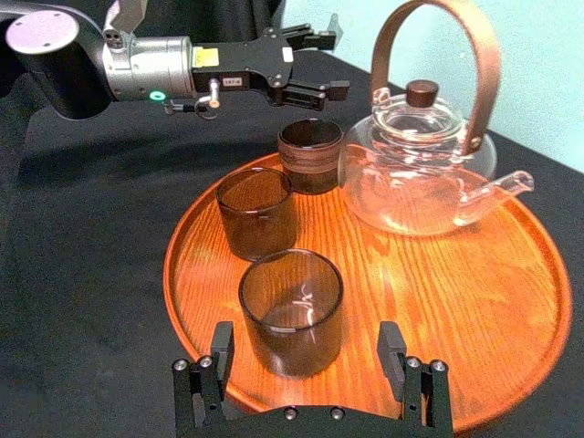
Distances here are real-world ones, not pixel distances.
> I want to know how far the spot at pixel (420, 303) is from the spot at pixel (91, 307).
It's about 270 millimetres.
> Say the depth of the spot at pixel (420, 303).
Around 275 millimetres.
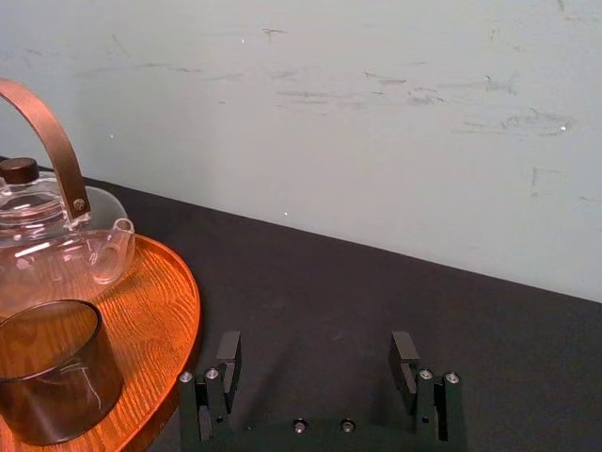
> I want to know how far the spot at pixel (308, 246) is from the spot at pixel (60, 252).
It's about 239 millimetres.
> Say the depth of the spot at pixel (449, 349).
Around 293 millimetres.
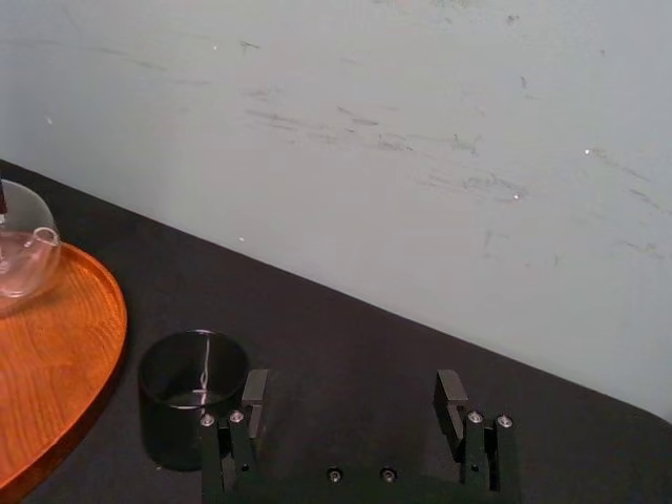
> I want to know how far the spot at pixel (424, 442) is from the spot at pixel (161, 287).
It's about 275 millimetres.
> Say the depth of the spot at pixel (424, 442).
Around 302 millimetres.
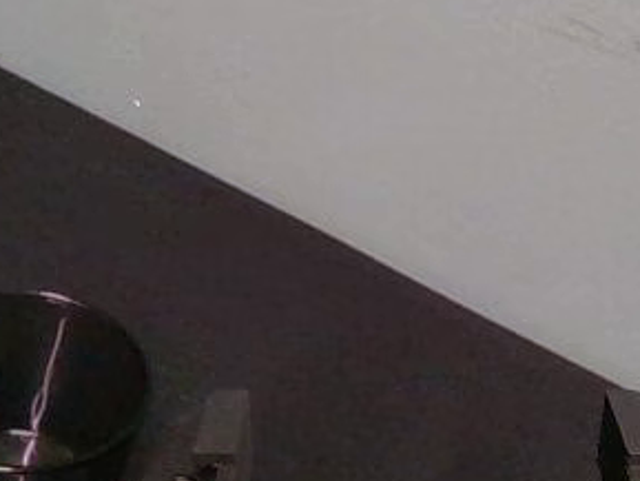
> I want to know how far the spot at pixel (627, 224) is from the spot at pixel (530, 220).
It's about 45 millimetres.
> Say the depth of the spot at pixel (594, 103).
Around 373 millimetres.
